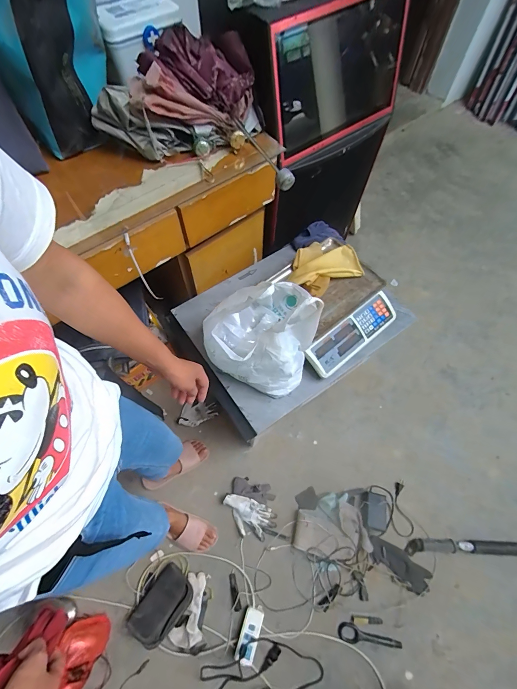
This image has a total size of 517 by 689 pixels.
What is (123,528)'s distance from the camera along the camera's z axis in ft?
1.633

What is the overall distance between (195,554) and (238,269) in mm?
1043

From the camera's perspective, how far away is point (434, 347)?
152.6cm

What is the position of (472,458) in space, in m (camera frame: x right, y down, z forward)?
(0.879, 0.474, 1.322)

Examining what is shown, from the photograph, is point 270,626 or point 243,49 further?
point 270,626

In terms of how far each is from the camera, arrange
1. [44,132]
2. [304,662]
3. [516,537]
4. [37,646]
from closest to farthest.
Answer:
[37,646]
[44,132]
[304,662]
[516,537]

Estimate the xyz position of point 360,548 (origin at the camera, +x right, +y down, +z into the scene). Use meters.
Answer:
(0.359, 0.725, 1.108)

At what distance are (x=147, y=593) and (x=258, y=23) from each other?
1.644 meters

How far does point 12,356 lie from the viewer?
0.199 metres

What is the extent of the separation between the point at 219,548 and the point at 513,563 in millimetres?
1056

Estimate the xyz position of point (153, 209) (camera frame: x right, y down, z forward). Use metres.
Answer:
(-0.260, -0.332, 0.787)

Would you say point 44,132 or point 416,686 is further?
point 416,686

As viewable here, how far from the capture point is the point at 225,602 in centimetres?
104.0

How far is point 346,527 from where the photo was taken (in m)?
1.131

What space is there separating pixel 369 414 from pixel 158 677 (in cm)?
116.3

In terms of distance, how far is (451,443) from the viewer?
1339mm

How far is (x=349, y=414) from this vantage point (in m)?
1.339

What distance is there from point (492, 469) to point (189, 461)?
123.5cm

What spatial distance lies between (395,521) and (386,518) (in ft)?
0.193

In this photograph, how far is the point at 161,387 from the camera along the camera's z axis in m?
1.283

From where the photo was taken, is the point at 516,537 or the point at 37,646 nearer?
the point at 37,646

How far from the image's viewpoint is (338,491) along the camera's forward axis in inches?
47.30

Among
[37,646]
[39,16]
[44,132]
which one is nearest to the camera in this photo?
[37,646]
